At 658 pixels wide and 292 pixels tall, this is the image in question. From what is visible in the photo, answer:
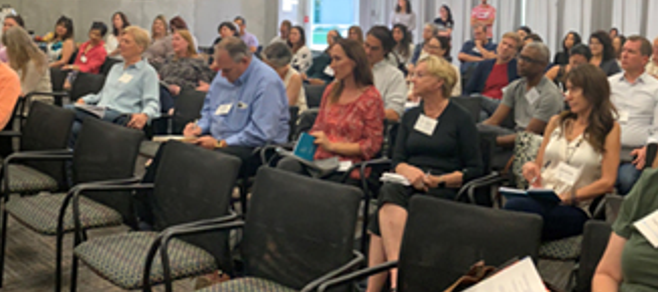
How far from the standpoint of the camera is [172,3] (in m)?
14.8

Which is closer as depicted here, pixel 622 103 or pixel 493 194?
pixel 493 194

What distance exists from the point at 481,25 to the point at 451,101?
9.42 metres

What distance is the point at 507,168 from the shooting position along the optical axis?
4.55 meters

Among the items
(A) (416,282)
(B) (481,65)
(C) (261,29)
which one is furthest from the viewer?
(C) (261,29)

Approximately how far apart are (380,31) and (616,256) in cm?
353

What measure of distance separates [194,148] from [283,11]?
45.3 ft

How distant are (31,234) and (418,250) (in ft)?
10.00

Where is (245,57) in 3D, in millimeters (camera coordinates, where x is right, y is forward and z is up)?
(-460, 4828, 483)

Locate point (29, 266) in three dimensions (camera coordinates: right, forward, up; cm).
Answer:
(-154, 445, -62)

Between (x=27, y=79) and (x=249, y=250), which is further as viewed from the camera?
(x=27, y=79)

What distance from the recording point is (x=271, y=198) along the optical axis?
120 inches

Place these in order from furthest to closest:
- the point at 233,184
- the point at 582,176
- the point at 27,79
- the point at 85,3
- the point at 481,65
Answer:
the point at 85,3
the point at 481,65
the point at 27,79
the point at 582,176
the point at 233,184

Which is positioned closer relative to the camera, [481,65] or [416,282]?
[416,282]

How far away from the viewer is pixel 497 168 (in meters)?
5.19

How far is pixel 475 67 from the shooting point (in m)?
7.92

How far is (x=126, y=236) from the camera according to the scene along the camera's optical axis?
353 cm

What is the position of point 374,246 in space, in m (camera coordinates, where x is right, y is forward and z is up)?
(0.18, 3.85, -0.43)

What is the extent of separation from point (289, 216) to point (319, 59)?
22.0 ft

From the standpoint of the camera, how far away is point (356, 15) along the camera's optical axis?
705 inches

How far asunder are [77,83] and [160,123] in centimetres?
99

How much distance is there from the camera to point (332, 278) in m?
2.55

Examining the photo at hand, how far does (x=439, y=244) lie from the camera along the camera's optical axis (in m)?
2.72
